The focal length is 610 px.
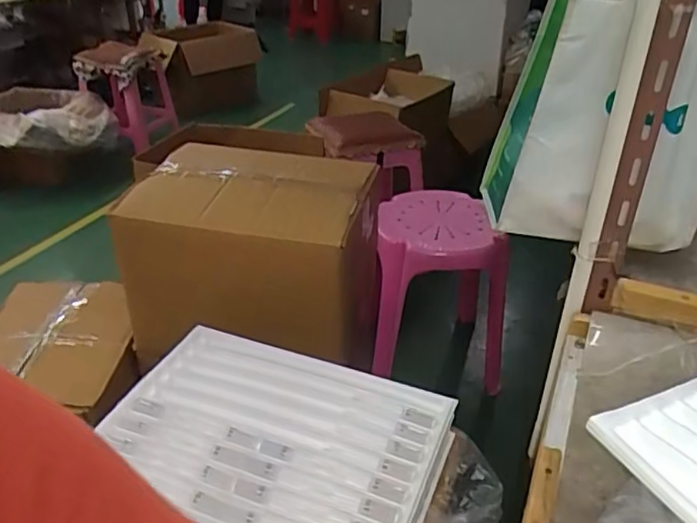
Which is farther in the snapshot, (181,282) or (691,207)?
(181,282)

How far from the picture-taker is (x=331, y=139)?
6.006 ft

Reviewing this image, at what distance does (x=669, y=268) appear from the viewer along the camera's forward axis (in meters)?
0.80

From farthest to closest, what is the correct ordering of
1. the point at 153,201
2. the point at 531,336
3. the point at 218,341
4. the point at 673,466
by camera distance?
the point at 531,336, the point at 153,201, the point at 218,341, the point at 673,466

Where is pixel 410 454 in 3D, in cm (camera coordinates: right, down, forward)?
(7.2, 22.6, 71.7)

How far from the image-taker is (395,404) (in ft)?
2.62

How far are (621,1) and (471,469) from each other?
0.56 meters

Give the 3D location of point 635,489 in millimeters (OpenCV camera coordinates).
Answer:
(245, 195, 524)

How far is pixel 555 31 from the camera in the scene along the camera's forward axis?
1.972 feet

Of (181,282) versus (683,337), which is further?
(181,282)

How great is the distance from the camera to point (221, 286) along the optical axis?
1.18 metres

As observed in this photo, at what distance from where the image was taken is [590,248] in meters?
0.71

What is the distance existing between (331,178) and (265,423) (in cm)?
58.8

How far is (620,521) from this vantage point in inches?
19.42

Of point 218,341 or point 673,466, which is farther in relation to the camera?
point 218,341

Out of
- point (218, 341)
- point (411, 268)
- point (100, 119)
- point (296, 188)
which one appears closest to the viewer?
point (218, 341)

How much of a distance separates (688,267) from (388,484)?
47.0cm

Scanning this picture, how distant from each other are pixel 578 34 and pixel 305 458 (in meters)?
0.54

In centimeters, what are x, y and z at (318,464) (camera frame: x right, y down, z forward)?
(-3.4, 23.4, 70.7)

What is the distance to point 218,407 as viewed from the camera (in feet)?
2.59

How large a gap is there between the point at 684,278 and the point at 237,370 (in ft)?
1.98

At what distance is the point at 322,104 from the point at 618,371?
2032 mm

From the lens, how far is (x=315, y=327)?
120.5 centimetres
